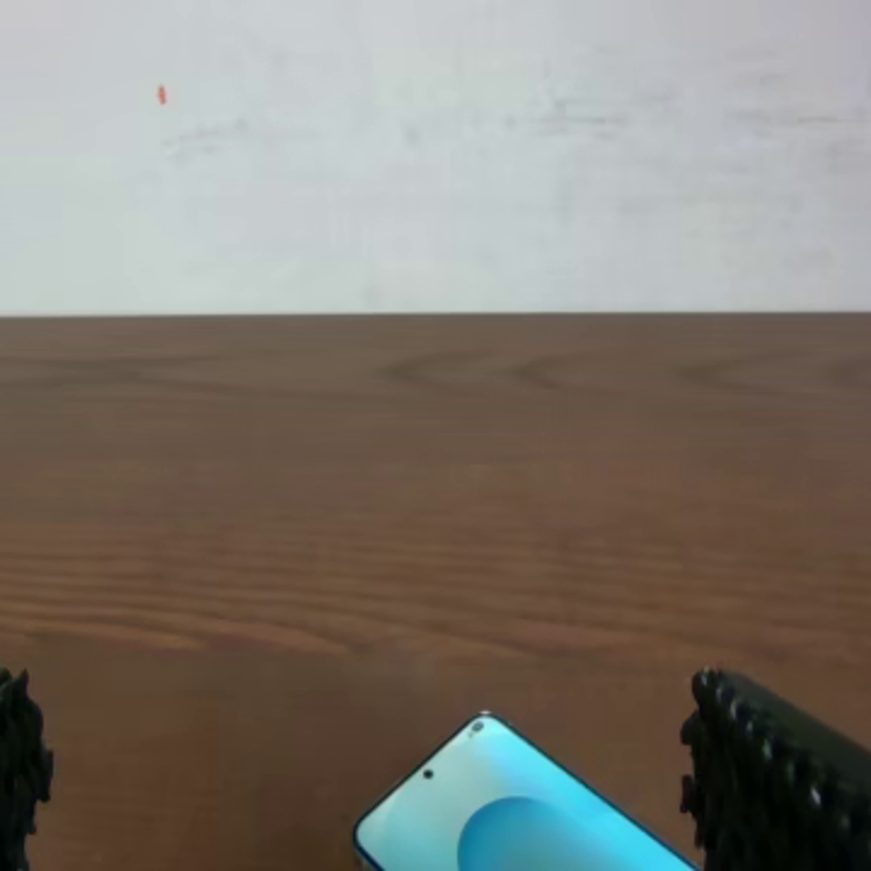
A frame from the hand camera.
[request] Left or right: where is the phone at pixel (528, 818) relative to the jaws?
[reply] right
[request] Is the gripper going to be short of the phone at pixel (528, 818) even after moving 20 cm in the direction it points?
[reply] no
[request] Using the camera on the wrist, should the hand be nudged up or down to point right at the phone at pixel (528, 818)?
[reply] down
